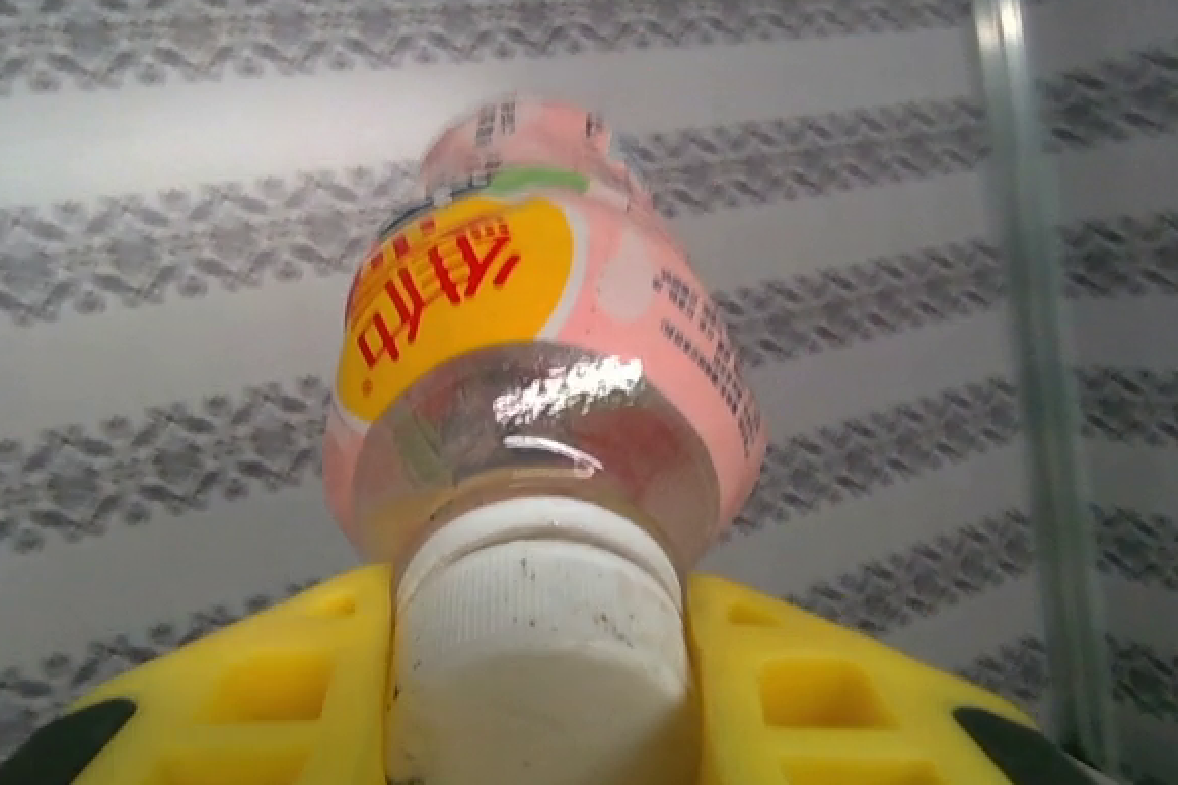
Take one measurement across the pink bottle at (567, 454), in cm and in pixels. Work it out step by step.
Real span: about 5.9 cm
Opposite edges: (325, 454), (761, 454)
Span in the image = 761 - 325 = 436 px
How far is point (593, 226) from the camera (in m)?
0.107
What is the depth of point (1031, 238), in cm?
74.7
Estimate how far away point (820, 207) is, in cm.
68.9
